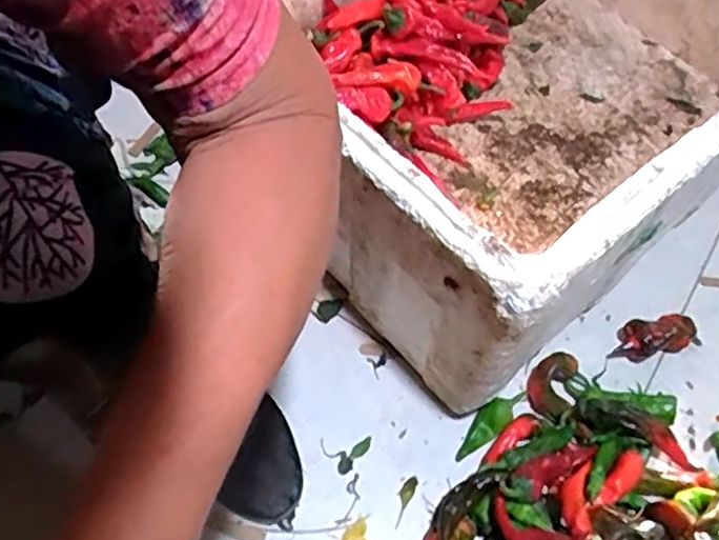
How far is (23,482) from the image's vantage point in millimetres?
604

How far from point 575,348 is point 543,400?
83mm

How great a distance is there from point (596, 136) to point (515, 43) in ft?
0.59

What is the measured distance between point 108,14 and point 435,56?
21.70 inches

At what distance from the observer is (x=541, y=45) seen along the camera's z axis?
874 millimetres

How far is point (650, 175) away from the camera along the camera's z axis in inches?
19.56

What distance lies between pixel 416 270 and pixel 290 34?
0.785ft

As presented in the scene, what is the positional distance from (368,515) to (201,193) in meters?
0.41

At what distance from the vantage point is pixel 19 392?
2.114 feet

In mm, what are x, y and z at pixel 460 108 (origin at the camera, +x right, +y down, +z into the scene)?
(119, -188, 778)

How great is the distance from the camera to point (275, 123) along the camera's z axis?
0.30 meters

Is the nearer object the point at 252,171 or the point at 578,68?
the point at 252,171

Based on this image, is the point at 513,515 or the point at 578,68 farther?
the point at 578,68

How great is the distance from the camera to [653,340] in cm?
66.4

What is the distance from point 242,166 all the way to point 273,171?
0.050 ft

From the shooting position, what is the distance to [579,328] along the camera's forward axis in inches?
27.77

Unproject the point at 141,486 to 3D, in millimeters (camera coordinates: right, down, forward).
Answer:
(-63, 63, 201)

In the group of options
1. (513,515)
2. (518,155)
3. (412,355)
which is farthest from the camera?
(518,155)

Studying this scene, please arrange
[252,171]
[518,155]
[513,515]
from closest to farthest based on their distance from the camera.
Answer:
[252,171] → [513,515] → [518,155]

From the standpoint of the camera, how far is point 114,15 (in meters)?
0.25

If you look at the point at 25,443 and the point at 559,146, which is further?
the point at 559,146

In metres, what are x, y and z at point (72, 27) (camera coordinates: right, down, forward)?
(-0.107, -0.090, 0.255)

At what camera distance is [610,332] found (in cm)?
69.8
